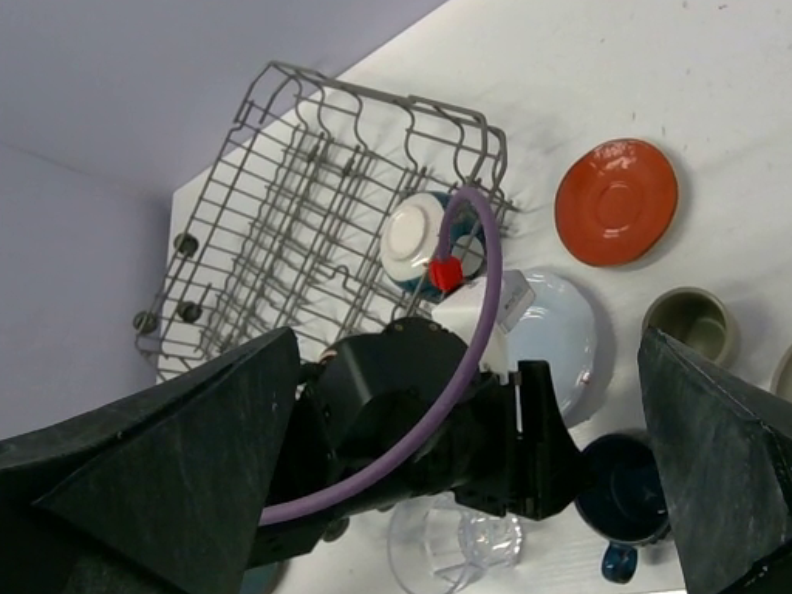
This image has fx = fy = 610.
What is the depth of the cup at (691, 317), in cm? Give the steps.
Physical size ≈ 6.4 cm
Edges: (655, 301), (736, 339)
Size in pixels = √((736 − 655)² + (339 − 301)²) = 89 px
Distance from the camera = focal length × physical size / size in pixels = 610 × 6.4 / 89 = 43.9 cm
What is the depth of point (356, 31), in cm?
81.0
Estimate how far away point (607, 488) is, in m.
0.467
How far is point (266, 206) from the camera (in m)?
0.881
